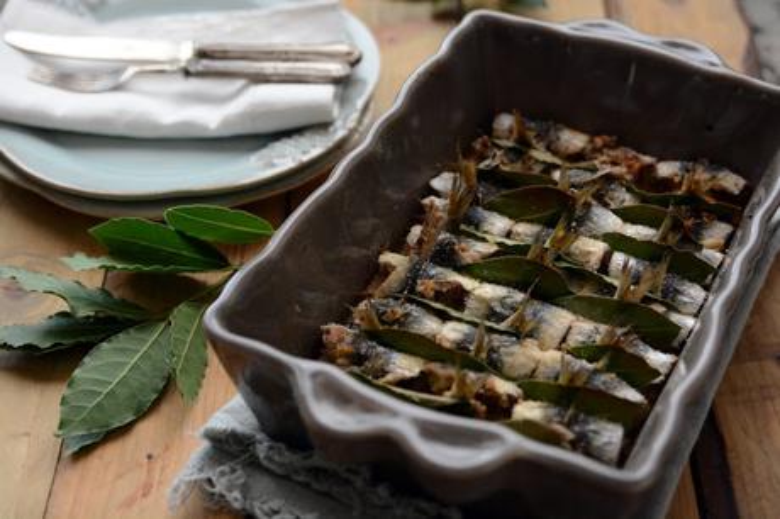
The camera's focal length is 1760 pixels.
Prompt: What is the Euclidean distance between the bay leaf @ (124, 265) and the surface at (489, 397)?
[a] 23.2 centimeters [b] 12.4 centimeters
Response: a

Prompt: In this picture, how far from the camera is the bay leaf @ (124, 265)?
[a] 207.4 centimeters [b] 97.0 centimeters [c] 948.5 centimeters [d] 443.5 centimeters
Response: b

Prompt: Need to know if the surface at (492, 445) is further from the camera than the dish handle @ (650, 41).
[a] Yes [b] No
Response: b

Prompt: What's the distance to the fork from the camera position?
[a] 109.8 centimeters [b] 159.8 centimeters
Response: a

Prompt: Estimate depth: the surface at (719, 94).
[a] 218.1 centimeters [b] 66.3 centimeters [c] 146.7 centimeters [d] 98.6 centimeters
Response: d

Prompt: I need to know which of the surface at (253, 170) and the surface at (489, 397) is farther from the camera.
[a] the surface at (253, 170) [b] the surface at (489, 397)
Response: a

Prompt: The fork @ (190, 70) is how far from the dish handle @ (650, 41)?
[a] 47.6 centimeters [b] 28.5 centimeters
Response: b

